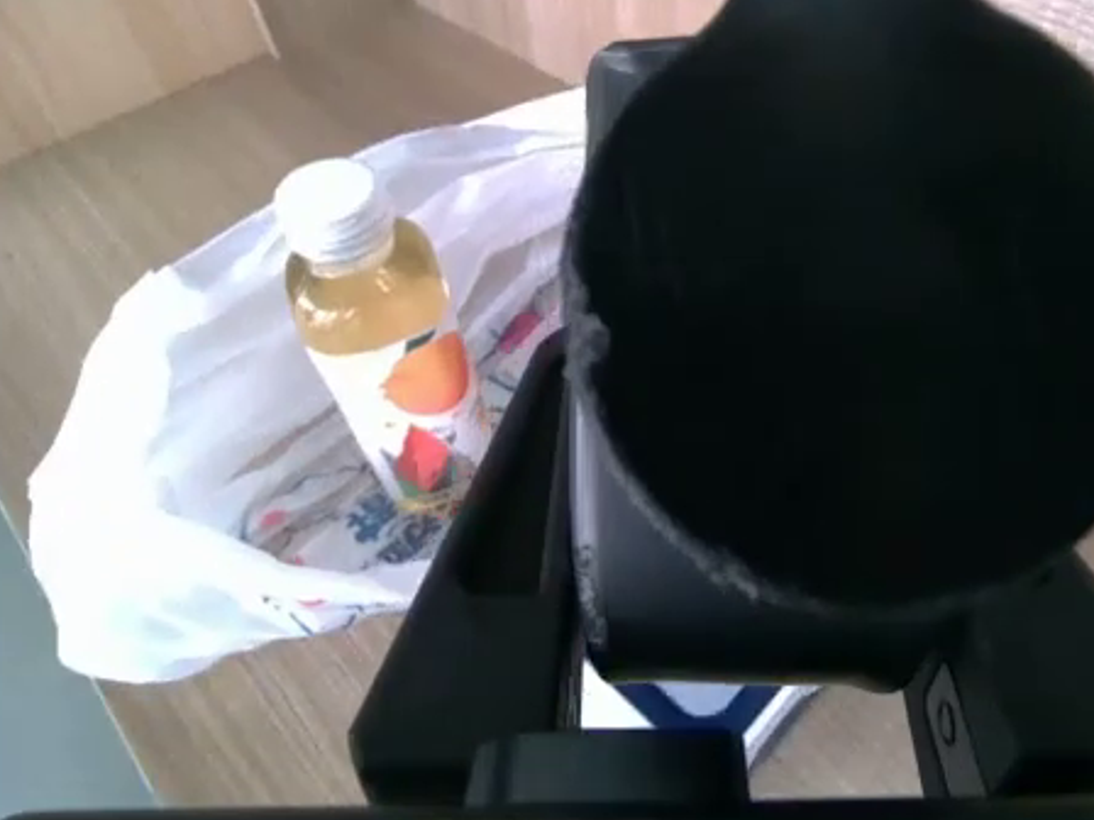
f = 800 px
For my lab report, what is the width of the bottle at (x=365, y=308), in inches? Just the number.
2
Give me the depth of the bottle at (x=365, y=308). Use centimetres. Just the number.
31
